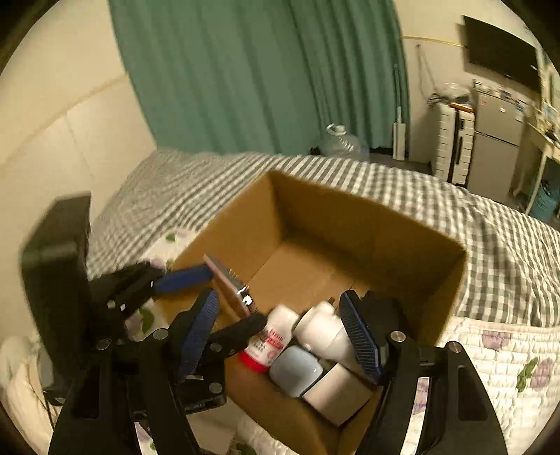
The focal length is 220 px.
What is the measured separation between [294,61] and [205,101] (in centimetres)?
102.7

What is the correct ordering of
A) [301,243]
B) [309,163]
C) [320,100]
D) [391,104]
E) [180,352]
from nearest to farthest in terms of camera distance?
[180,352], [301,243], [309,163], [391,104], [320,100]

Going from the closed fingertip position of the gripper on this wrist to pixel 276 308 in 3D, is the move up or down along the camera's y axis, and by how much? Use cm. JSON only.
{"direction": "down", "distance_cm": 4.0}

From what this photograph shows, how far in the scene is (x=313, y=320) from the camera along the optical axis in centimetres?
19.2

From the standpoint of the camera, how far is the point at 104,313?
0.105m

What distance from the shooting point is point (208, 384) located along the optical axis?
88 millimetres

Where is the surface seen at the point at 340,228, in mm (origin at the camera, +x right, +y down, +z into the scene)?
(65, -8, 225)

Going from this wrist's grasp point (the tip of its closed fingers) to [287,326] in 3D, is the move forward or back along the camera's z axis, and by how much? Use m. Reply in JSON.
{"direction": "forward", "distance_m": 0.077}

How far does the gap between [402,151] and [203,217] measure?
193.4 cm

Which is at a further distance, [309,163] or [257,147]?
[257,147]

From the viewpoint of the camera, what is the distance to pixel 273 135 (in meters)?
1.464

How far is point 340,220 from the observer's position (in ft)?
0.707

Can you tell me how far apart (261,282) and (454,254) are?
8.83 inches

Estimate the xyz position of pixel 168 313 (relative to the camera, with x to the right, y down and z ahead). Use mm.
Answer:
(-104, 72, 174)

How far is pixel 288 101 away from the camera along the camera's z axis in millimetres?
1495

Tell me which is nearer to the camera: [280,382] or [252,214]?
[280,382]

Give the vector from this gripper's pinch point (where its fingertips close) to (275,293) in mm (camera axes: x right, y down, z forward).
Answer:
(-6, 34, 132)

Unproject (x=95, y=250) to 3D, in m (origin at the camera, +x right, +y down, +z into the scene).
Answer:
(-0.454, 0.035, 0.387)

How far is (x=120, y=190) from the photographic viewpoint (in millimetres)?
678

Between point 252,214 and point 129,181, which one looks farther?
point 129,181

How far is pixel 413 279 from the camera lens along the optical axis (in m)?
0.194

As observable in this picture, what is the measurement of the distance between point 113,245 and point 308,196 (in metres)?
0.403

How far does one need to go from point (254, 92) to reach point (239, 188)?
45.76 inches

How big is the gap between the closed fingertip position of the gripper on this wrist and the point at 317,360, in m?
0.109

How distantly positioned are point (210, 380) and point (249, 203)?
7.15 inches

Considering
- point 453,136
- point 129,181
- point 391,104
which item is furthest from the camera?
point 391,104

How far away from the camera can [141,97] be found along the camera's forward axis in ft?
2.294
